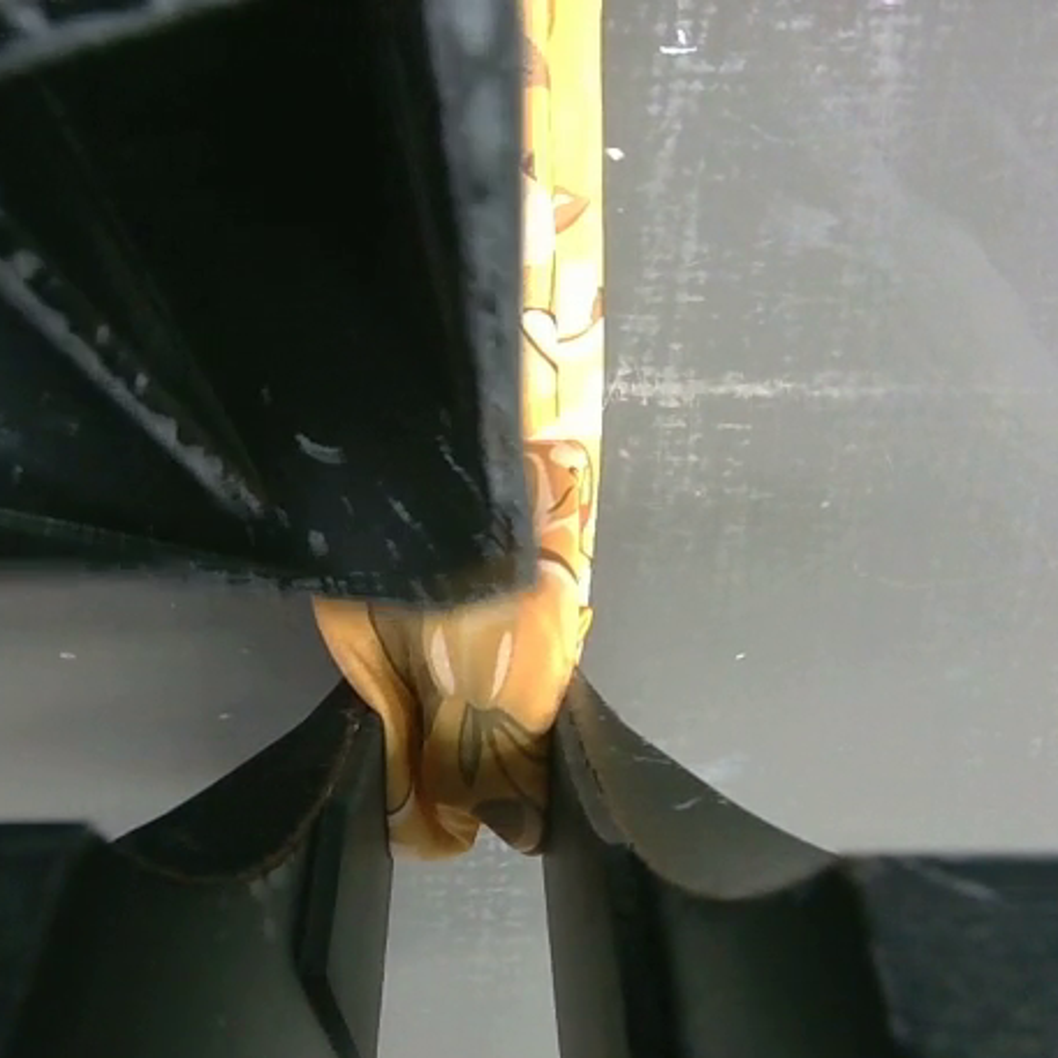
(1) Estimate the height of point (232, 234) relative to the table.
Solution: Approximately 0.084 m.
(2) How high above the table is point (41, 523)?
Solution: Approximately 0.074 m.
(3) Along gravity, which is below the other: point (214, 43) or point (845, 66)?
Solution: Point (845, 66).
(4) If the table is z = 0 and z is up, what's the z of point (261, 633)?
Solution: Approximately 0.000 m.
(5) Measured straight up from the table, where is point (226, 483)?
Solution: Approximately 0.069 m.
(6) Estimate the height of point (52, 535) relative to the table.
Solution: Approximately 0.074 m.
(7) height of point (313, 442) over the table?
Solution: Approximately 0.070 m.
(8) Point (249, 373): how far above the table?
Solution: Approximately 0.076 m.
